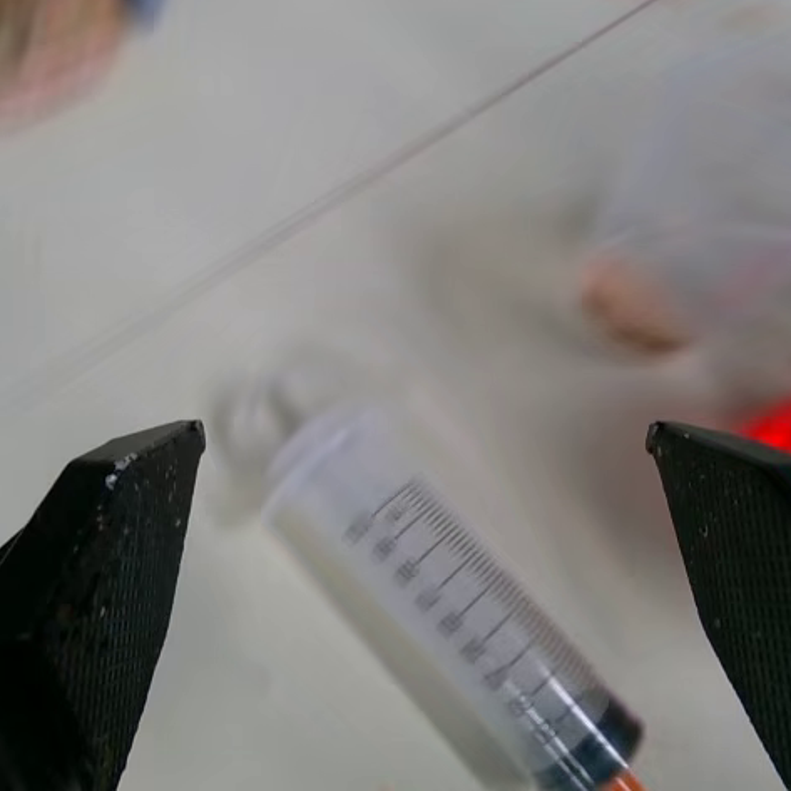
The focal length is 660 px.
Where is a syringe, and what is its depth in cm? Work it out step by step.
Location: (437, 606)
Edge pixels: (394, 669), (509, 576)
Size in the image = √((509 - 394)² + (669 - 576)²) = 148 px
True size ≈ 4.8 cm
Distance = focal length · true size / size in the image = 660 · 4.8 / 148 = 21.4 cm
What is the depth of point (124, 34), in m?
0.33
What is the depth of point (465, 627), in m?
0.20
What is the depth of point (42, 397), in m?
0.25
